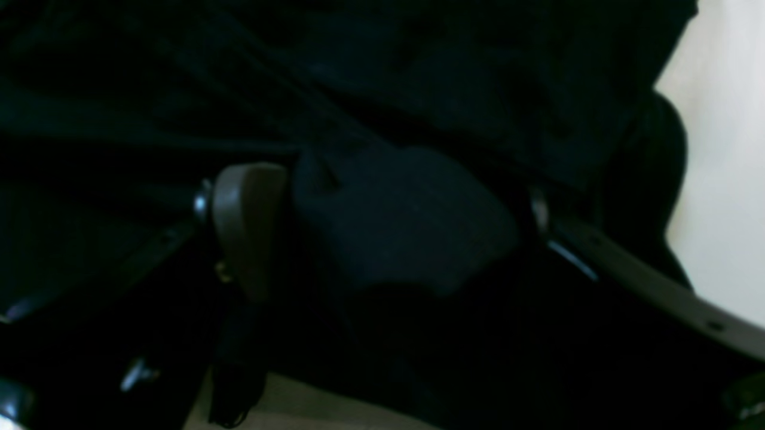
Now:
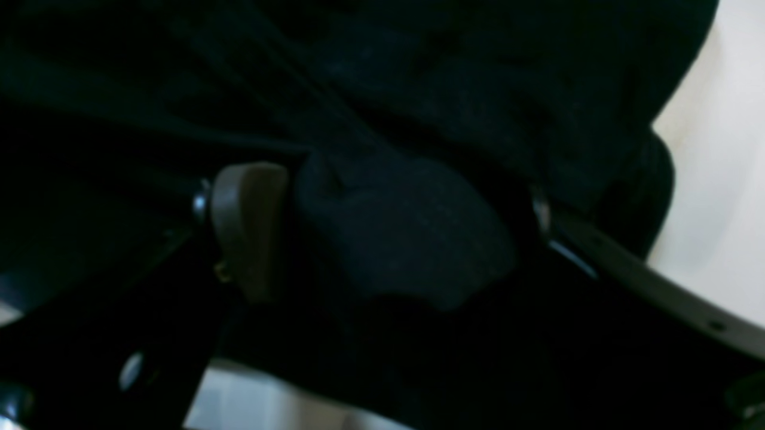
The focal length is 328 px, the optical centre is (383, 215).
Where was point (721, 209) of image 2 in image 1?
[729, 106]
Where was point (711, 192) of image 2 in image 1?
[715, 89]
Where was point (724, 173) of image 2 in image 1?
[728, 68]
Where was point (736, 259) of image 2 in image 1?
[752, 158]
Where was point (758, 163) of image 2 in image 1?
out of view
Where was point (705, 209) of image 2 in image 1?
[711, 107]
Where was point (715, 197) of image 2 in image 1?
[720, 94]
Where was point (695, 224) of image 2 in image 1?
[702, 124]
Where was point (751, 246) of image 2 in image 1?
out of view
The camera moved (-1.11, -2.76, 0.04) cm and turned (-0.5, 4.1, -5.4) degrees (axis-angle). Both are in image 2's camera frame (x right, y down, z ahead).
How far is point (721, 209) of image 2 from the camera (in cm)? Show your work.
In image 1: (729, 106)
Lens distortion: too large to triangulate
Depth by eye ≈ 12.9 cm
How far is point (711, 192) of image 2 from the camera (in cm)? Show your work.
In image 1: (715, 89)
Lens distortion: small
With the camera's turn undone = (715, 89) rotated by (0.5, -4.1, 5.4) degrees = (681, 123)
Disparity in y = 123 - 192 = -69 px
Pixels from centre = 123 - 215 = -92 px
Depth = (focal length · move down - pixels from centre · move ahead) / disparity = (328 · (-2.76) - (-92) · 0.04) / (-69) = (-905.28 - (-3.68)) / (-69) = -901.6 / (-69) = 13.1 cm
